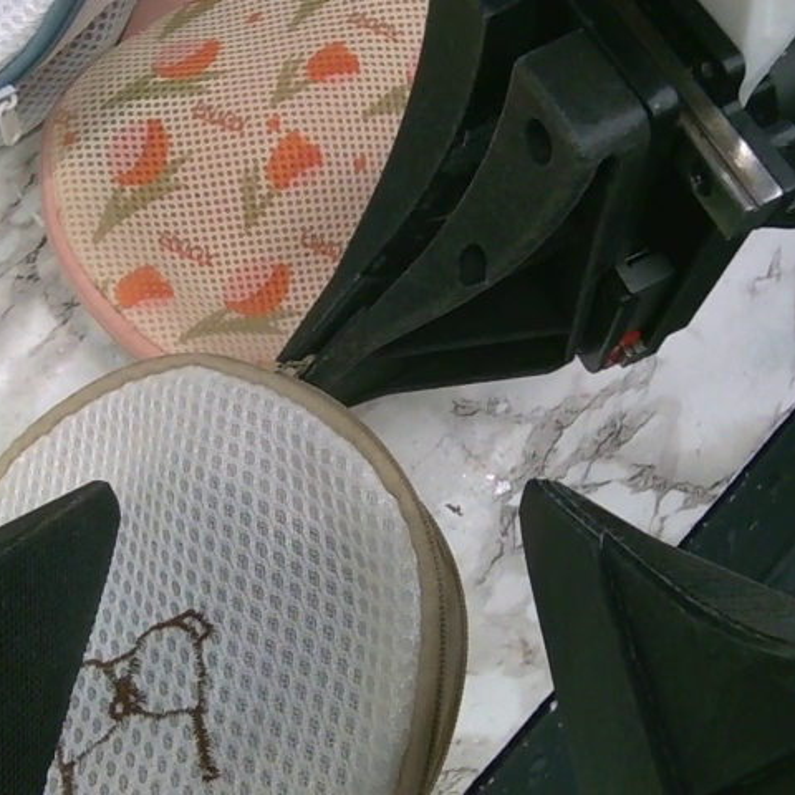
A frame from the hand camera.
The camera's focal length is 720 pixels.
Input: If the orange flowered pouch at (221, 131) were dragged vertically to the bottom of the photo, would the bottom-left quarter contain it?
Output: yes
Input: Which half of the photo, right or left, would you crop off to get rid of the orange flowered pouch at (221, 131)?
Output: left
